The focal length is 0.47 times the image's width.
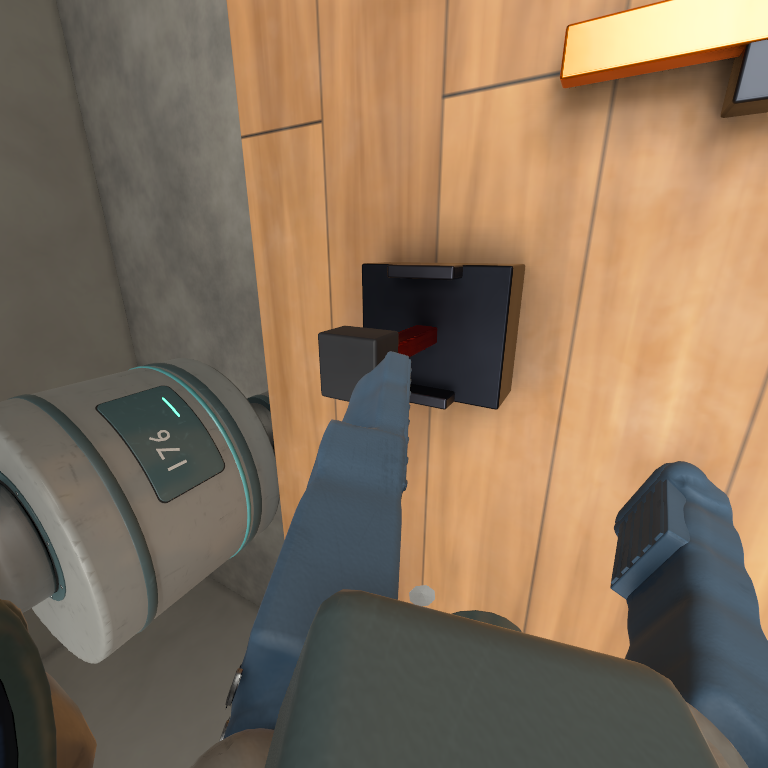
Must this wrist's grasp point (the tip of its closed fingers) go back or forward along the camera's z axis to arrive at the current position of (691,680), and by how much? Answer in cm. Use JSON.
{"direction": "back", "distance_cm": 8.2}

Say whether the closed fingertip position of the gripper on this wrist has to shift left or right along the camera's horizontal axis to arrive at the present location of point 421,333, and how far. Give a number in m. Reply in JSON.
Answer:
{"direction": "right", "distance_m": 0.021}

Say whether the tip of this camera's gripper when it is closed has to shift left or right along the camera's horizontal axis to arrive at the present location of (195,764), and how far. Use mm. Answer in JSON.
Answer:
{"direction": "left", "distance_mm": 25}

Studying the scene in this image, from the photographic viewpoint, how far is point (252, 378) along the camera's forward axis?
169.4 centimetres

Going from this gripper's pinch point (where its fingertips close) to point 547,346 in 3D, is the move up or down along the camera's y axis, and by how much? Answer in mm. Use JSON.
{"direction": "up", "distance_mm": 35}

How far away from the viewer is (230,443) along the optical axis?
0.521 metres

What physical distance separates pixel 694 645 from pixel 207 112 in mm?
1827

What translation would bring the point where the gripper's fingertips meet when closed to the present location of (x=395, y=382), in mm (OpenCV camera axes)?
(-3, -4, -29)

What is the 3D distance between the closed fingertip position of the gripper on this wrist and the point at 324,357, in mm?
85

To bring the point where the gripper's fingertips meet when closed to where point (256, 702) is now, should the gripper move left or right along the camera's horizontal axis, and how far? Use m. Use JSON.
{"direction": "left", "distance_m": 0.023}

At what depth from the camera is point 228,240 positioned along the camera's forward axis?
1524mm

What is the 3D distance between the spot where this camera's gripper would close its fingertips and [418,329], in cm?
15.3

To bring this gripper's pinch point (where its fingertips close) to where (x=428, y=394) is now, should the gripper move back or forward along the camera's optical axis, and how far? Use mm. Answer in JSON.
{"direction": "forward", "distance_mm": 156}

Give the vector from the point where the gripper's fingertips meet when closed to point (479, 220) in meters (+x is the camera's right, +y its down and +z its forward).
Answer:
(0.072, -0.139, 0.163)

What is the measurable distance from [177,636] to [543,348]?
2594 millimetres

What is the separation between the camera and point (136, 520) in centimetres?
41.0

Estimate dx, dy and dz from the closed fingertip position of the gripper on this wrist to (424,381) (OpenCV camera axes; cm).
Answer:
(2.8, -0.5, 17.4)

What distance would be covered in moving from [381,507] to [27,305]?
2.298m

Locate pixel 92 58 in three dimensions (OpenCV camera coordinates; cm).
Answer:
(-123.7, -138.1, 160.7)

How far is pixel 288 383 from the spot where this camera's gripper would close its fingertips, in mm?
352
